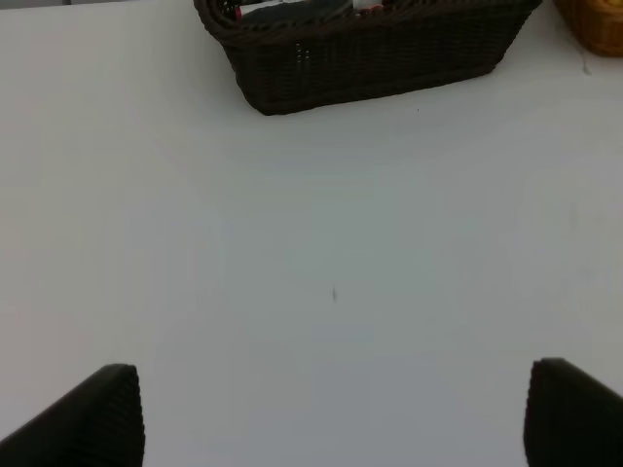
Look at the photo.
is the dark basket @ x=370, y=63 left of the jaws
Yes or no?
no
Which vertical adjustment, up or down in the camera picture, aims the jaws straight at the dark basket @ x=370, y=63?
up
